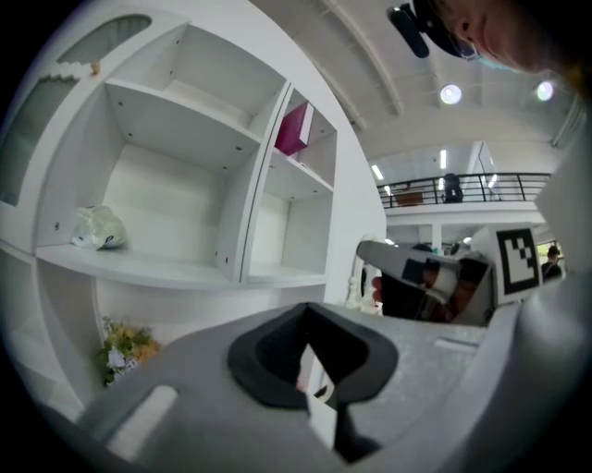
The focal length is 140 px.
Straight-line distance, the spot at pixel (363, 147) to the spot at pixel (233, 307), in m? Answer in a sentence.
The 3D distance between the spot at pixel (363, 147) and the spot at pixel (233, 307) comes to 5.38 metres.

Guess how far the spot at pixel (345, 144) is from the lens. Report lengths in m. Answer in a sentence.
Relative to the camera, the spot at pixel (345, 144) sits at a depth of 1.09 metres.

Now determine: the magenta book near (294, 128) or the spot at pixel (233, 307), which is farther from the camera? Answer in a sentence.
Checking the magenta book near (294, 128) against the spot at pixel (233, 307), the farther from the camera turns out to be the spot at pixel (233, 307).

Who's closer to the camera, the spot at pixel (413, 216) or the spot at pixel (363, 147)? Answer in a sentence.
Looking at the spot at pixel (413, 216) and the spot at pixel (363, 147), the camera sits closer to the spot at pixel (413, 216).

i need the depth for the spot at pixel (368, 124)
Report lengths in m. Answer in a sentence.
In camera coordinates, the spot at pixel (368, 124) has a depth of 3.65 metres.

